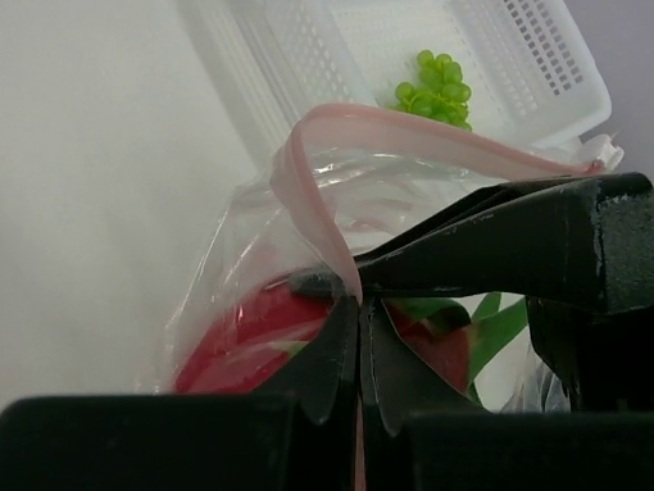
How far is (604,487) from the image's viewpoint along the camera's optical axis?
2.9cm

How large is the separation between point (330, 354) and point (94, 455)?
67 millimetres

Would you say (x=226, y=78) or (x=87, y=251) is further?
(x=226, y=78)

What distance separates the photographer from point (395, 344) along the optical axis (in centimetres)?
10.4

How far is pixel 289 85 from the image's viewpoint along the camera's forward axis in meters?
0.448

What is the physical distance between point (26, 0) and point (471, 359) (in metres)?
0.378

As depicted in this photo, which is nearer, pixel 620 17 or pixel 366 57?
pixel 366 57

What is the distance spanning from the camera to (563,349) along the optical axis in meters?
0.131

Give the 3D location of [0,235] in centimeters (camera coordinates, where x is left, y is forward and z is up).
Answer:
(19.4, 30.7, 0.6)

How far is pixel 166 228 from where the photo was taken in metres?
0.357

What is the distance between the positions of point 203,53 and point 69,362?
25.7cm

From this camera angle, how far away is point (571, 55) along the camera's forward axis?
54.0 centimetres

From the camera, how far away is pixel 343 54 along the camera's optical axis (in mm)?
345

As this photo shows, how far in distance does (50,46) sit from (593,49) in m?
0.644

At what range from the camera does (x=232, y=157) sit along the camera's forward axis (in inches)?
15.69

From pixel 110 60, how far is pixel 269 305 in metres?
0.292

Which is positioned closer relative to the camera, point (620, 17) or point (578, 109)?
point (578, 109)

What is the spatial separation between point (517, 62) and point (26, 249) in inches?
21.35

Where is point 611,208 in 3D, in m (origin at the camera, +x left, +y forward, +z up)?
(-0.050, 0.084, 0.007)

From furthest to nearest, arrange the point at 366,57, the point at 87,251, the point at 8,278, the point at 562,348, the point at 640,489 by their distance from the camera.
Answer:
the point at 366,57, the point at 87,251, the point at 8,278, the point at 562,348, the point at 640,489

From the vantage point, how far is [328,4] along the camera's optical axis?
496 mm

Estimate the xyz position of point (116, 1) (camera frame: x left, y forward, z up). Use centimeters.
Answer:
(16.1, 38.9, 18.6)

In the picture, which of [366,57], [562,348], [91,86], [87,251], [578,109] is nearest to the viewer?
[562,348]
